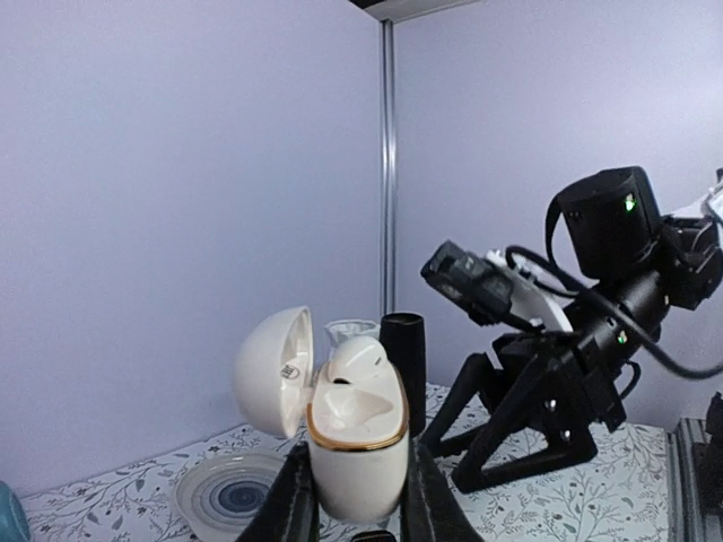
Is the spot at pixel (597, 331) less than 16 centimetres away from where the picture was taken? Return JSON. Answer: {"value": false}
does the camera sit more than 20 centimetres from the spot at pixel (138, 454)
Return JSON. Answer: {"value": true}
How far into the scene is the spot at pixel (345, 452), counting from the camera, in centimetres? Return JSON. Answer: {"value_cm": 6.8}
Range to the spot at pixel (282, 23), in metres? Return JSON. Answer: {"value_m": 0.668}
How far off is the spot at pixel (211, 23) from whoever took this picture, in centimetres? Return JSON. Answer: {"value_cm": 54.8}
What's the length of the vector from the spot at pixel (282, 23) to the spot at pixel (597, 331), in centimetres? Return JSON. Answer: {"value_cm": 76.9}
